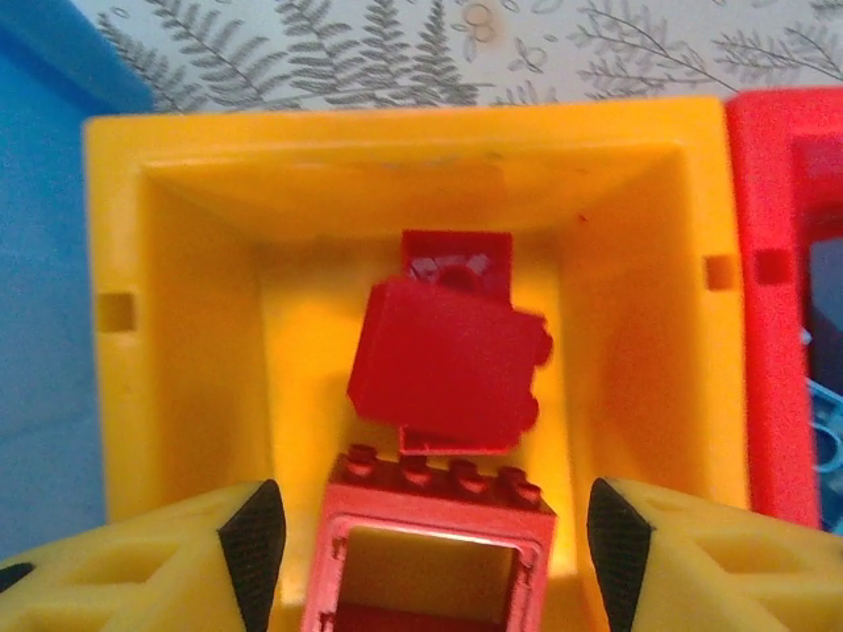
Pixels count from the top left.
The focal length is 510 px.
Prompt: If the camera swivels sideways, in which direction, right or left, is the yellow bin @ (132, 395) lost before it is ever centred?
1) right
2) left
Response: 1

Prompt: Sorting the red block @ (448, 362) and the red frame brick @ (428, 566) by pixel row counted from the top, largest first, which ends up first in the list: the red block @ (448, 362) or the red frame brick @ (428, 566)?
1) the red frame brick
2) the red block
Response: 1

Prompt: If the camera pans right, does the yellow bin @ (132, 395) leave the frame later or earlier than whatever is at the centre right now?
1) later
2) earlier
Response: 2

